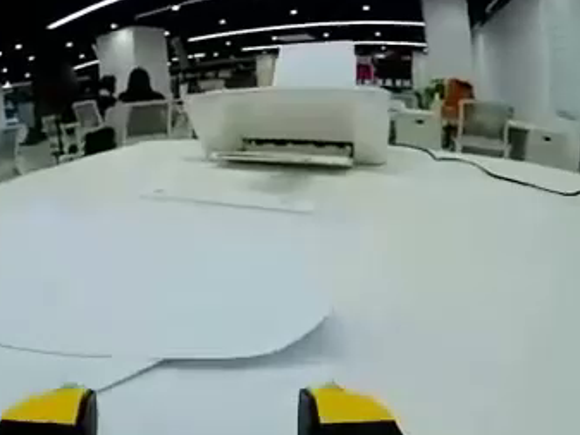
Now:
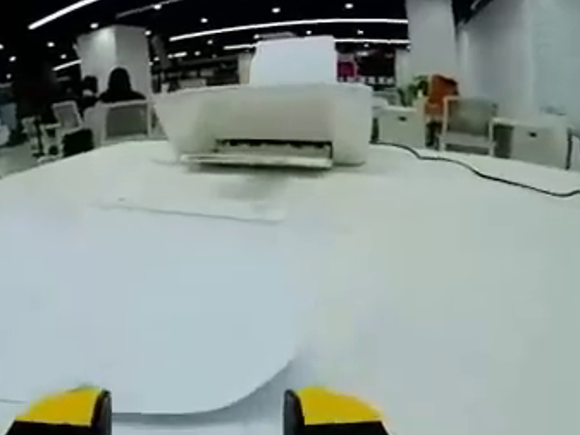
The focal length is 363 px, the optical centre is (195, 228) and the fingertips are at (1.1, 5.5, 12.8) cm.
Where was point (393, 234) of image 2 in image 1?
[410, 225]
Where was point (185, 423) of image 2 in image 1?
[214, 372]
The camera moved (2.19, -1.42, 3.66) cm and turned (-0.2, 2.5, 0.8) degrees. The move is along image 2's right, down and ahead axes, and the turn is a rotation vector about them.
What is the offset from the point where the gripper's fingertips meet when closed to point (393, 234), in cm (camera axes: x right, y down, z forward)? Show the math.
Match in image 1: (410, 225)
Lens distortion: too large to triangulate
Estimated depth ≈ 30.7 cm
Right of the camera ≈ 18.7 cm
Down from the camera ≈ 0.5 cm
From the fingertips = (right, down, depth) - fingertips = (18.7, 0.5, 30.7) - (1.1, 5.5, 12.8) = (17.6, -5.0, 17.9) cm
Between the fingers? no
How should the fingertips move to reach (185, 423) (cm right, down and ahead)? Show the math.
Match in image 1: (214, 372)
Lens distortion: too large to triangulate
Estimated depth ≈ 14.3 cm
Right of the camera ≈ -0.5 cm
Down from the camera ≈ 8.6 cm
From the fingertips = (right, down, depth) - fingertips = (-0.5, 8.6, 14.3) - (1.1, 5.5, 12.8) = (-1.6, 3.1, 1.5) cm
Between the fingers? no
